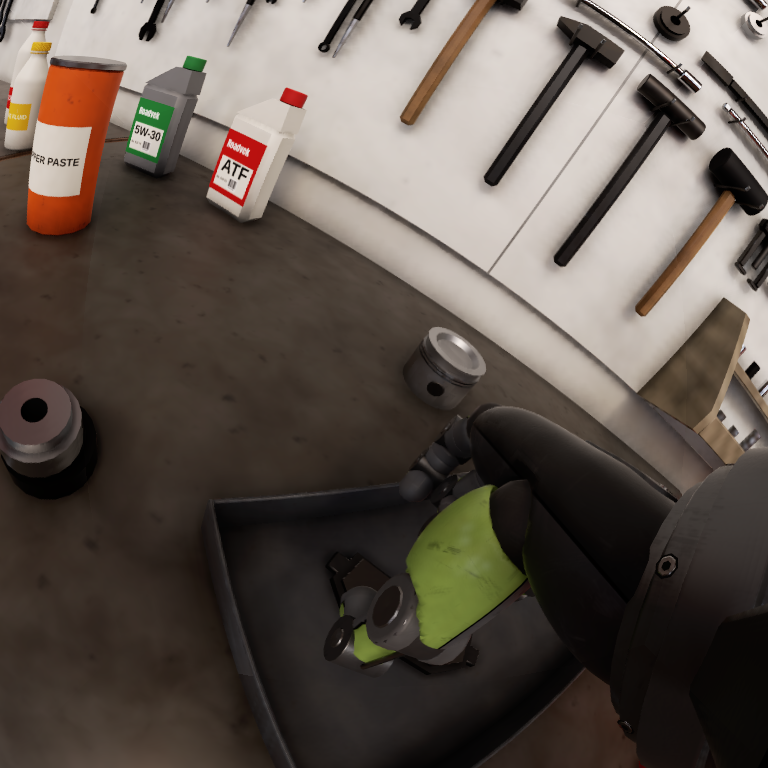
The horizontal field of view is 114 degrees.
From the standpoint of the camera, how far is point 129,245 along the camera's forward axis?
36.2 cm

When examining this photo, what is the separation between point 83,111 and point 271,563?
17.63 inches

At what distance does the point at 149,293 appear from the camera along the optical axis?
32.9 centimetres

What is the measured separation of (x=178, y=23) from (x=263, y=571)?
953mm

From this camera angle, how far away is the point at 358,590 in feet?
0.414

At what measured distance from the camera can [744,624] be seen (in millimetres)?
17

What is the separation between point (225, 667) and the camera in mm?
159

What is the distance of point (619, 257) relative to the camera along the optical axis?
1.687 feet

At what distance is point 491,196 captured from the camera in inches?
20.93

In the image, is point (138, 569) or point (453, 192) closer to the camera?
point (138, 569)

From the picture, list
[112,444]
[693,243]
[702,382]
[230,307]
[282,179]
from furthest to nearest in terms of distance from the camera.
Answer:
[282,179] > [702,382] > [693,243] > [230,307] > [112,444]

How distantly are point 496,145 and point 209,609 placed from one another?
639mm

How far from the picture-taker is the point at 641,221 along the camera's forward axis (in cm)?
47.3

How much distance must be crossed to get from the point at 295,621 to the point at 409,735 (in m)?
0.105

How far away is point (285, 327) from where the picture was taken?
0.401 m

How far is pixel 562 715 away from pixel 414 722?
150mm

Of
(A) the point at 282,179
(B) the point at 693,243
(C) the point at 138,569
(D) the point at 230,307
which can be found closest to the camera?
(C) the point at 138,569

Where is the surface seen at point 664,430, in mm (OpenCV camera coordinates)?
(583, 97, 650)

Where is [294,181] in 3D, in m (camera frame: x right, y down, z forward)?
(-0.162, -0.366, 0.619)

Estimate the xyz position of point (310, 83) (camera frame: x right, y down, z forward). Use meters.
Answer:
(-0.123, -0.502, 0.499)

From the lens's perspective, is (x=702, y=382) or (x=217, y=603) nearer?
(x=217, y=603)

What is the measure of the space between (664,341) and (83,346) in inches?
31.57

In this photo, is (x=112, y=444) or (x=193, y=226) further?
(x=193, y=226)
